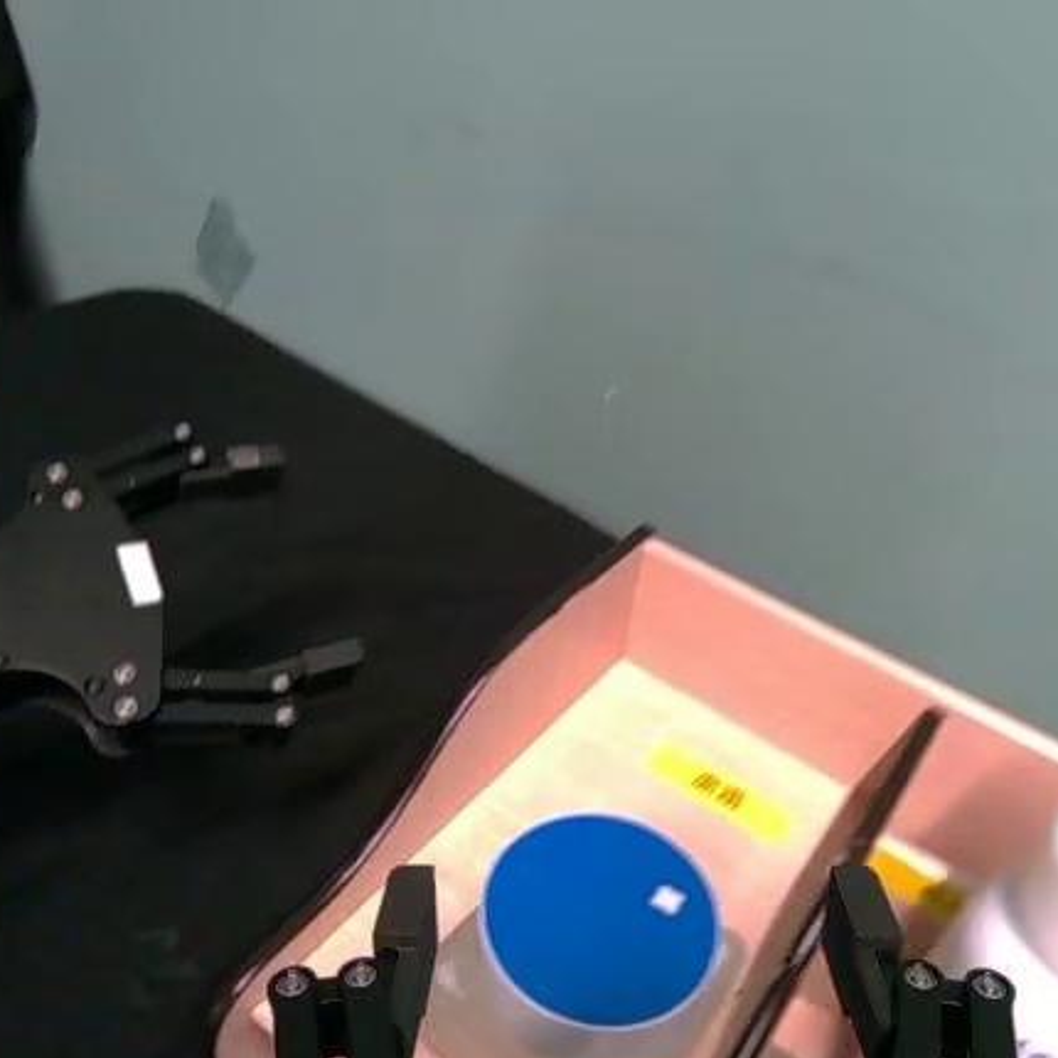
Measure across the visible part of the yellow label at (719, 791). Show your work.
Real size ≈ 5.0 cm
Edge pixels: (654, 753), (788, 831)
Size in pixels = √((788 − 654)² + (831 − 753)²) = 155 px
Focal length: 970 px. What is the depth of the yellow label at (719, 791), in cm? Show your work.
Depth = focal length × real size / size in pixels = 970 × 5.0 / 155 = 31.3 cm
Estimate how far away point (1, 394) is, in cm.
59.8
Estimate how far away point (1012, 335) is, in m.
0.383
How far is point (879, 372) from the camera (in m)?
0.425
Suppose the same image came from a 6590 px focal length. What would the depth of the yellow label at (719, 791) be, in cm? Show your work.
Depth = focal length × real size / size in pixels = 6590 × 5.0 / 155 = 212.6 cm
